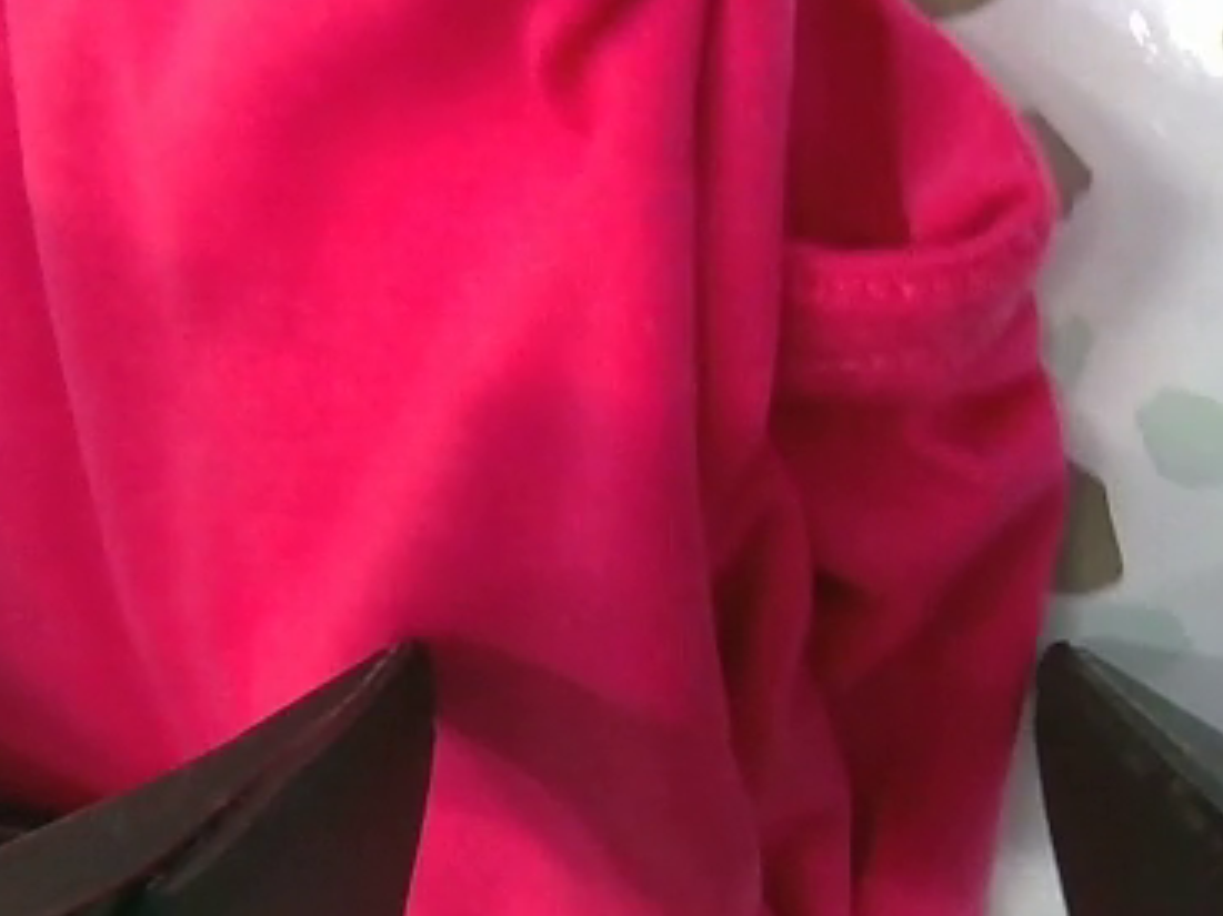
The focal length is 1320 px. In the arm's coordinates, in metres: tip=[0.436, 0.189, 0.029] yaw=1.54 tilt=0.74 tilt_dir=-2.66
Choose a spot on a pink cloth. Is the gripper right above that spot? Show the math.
Pink cloth: at (274, 221)
Where the gripper would land: (730, 681)
Gap right in the image ≈ -0.047 m
Gap up in the image ≈ 0.052 m
Image right, in the arm's axes = (cos(yaw), sin(yaw)) = (cos(1.54), sin(1.54)) = (0.031, 1.000)
Image up, in the arm's axes = (-sin(yaw), cos(yaw)) = (-1.000, 0.031)
Move = gap right * image right + gap up * image up = -0.047 * (0.031, 1.000) + 0.052 * (-1.000, 0.031) = (-0.053, -0.045) m
Target = tip + move = (0.436, 0.189) + (-0.053, -0.045) = (0.383, 0.144) m
Length of the move = sqrt((-0.053)^2 + (-0.045)^2) = 0.070 m
Lined up (within 0.02 m)? 0.070 >= 0.02, so no
